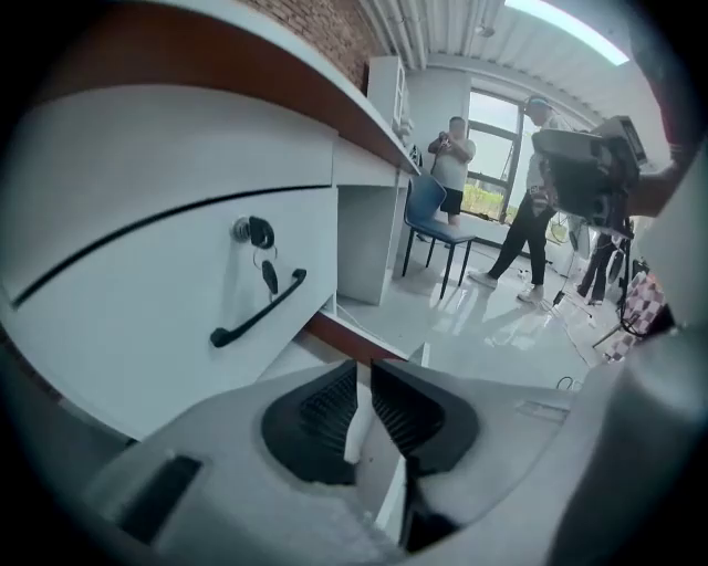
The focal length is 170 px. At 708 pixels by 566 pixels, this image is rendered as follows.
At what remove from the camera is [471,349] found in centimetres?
75.9

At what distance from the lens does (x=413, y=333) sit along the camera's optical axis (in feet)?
2.77

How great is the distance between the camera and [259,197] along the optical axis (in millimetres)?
113

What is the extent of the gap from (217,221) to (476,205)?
3.28m

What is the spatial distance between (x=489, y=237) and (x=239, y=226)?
3184 mm

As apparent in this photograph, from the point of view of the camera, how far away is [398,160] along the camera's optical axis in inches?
16.20

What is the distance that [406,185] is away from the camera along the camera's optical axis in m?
0.83

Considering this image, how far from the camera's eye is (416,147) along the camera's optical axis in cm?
141.1

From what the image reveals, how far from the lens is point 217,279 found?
0.10 meters

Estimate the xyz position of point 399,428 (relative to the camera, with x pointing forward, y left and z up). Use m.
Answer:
(0.067, -0.023, -0.075)

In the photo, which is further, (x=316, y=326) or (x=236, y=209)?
(x=316, y=326)

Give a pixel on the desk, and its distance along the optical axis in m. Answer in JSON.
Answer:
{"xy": [360, 260], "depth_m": 0.864}

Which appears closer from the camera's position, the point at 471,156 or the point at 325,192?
the point at 325,192

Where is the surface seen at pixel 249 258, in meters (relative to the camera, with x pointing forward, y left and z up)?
(0.121, 0.085, 0.019)

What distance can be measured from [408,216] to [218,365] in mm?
1194

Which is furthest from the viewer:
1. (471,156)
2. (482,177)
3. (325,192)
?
(482,177)

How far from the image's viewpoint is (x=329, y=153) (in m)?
0.17

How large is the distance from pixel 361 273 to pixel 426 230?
19.48 inches

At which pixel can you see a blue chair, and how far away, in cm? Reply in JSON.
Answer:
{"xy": [426, 216], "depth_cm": 114.5}

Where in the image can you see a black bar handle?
(262, 313)
